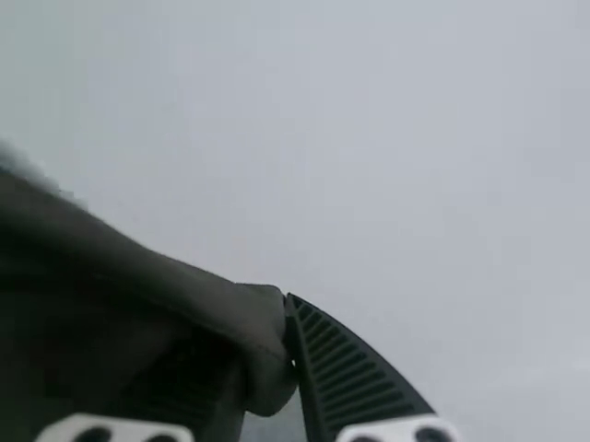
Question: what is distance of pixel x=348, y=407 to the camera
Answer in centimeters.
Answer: Somewhere near 8.4 cm.

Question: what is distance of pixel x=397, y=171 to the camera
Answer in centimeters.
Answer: Somewhere near 26.4 cm.

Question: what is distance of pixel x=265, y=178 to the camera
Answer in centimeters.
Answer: Somewhere near 27.6 cm.

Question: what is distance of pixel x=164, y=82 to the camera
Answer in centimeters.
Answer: Somewhere near 27.5 cm.

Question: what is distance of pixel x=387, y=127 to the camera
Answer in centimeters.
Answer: Somewhere near 26.3 cm.

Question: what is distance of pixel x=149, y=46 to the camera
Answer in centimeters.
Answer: Somewhere near 27.1 cm.

